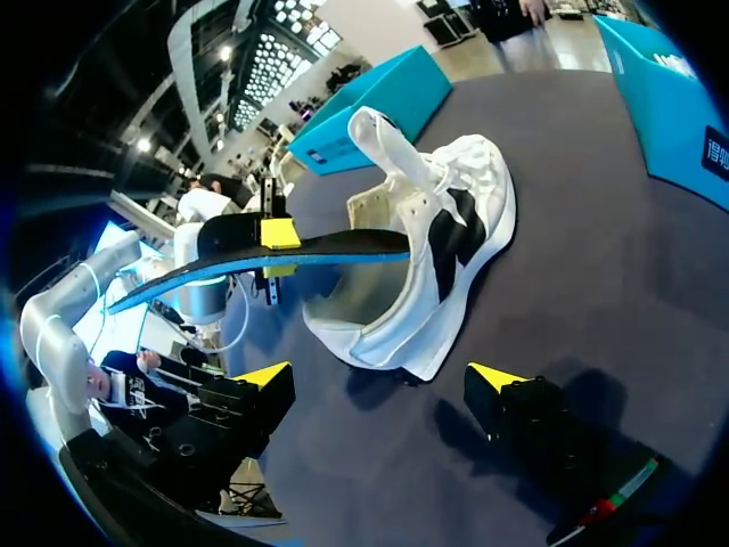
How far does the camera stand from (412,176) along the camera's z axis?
0.166 meters

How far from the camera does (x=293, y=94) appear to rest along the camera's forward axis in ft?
16.698

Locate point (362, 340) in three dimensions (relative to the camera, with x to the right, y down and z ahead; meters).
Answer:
(-0.012, 0.041, 0.161)

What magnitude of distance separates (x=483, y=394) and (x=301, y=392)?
304mm

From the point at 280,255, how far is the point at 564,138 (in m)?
0.353

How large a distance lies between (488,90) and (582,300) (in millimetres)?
460

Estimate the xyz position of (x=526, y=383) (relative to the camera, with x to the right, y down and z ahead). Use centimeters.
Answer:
(5.9, 4.1, 7.7)

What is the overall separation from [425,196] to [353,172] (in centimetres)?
40.8

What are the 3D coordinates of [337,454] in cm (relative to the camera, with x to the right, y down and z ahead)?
(-5.2, 21.0, 23.1)

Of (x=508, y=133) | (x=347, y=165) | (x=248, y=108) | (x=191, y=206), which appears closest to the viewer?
(x=508, y=133)

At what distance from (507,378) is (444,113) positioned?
503 mm

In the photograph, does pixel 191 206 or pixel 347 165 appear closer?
pixel 347 165

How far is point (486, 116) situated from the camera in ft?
1.027

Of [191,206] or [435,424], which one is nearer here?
[435,424]

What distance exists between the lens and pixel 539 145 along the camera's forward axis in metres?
0.227

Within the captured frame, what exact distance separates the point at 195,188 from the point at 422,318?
318.4 cm

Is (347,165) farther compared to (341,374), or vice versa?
(347,165)

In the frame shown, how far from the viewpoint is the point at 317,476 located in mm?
230

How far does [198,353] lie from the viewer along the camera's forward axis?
8.830 ft

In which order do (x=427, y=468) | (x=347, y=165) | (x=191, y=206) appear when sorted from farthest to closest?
(x=191, y=206) > (x=347, y=165) > (x=427, y=468)

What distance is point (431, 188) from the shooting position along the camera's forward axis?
17.5 centimetres

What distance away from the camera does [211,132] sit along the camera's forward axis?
4835mm

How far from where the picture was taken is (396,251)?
0.525ft
